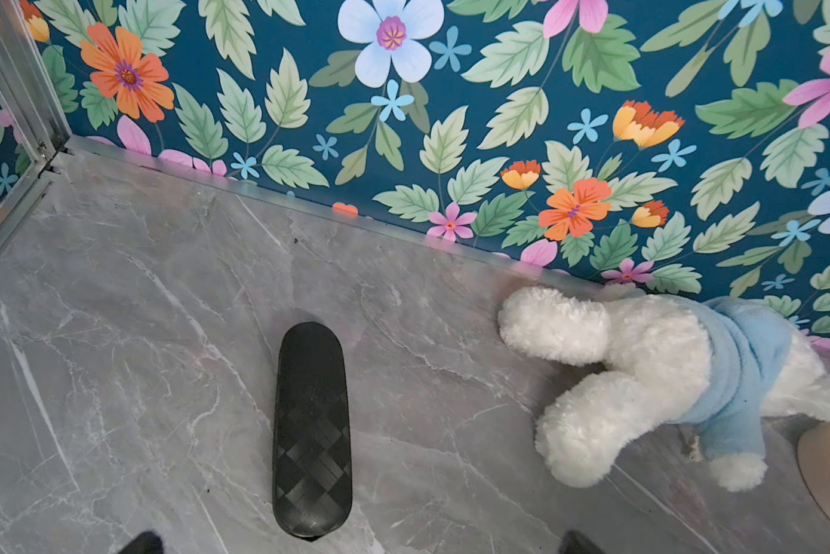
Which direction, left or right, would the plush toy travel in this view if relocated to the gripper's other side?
left
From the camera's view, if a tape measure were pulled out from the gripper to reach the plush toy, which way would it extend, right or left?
right
